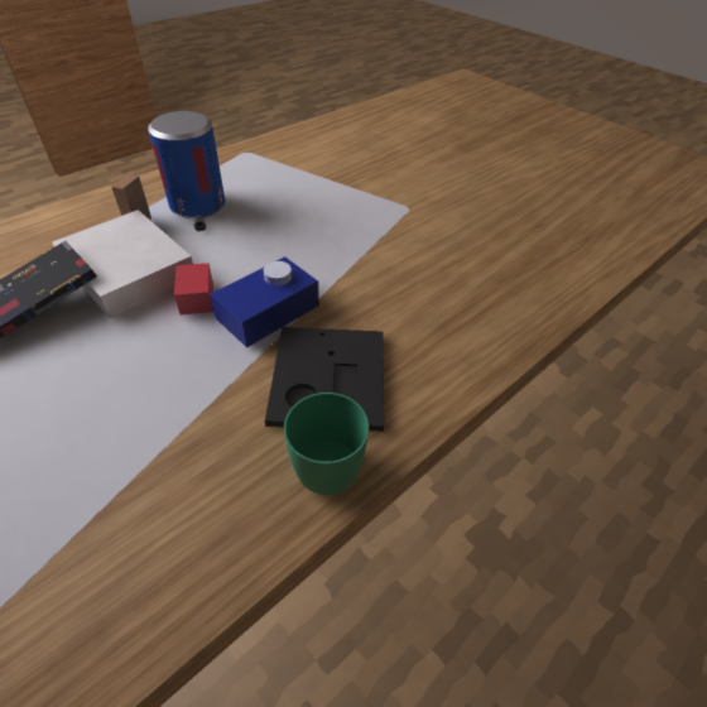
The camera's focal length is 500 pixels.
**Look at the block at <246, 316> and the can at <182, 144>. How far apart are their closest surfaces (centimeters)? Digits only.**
16.9

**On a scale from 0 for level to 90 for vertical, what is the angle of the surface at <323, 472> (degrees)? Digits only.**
87

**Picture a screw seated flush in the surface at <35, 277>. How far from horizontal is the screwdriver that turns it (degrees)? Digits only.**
78

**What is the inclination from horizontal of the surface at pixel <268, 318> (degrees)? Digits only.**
90

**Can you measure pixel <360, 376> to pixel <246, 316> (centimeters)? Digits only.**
12.4

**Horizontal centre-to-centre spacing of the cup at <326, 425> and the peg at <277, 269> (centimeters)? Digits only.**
21.0

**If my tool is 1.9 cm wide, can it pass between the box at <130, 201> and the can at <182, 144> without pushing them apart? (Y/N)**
Y

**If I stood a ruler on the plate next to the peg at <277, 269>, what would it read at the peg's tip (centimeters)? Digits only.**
1.0

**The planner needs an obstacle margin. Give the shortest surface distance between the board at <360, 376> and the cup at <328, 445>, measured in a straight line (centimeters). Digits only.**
1.0

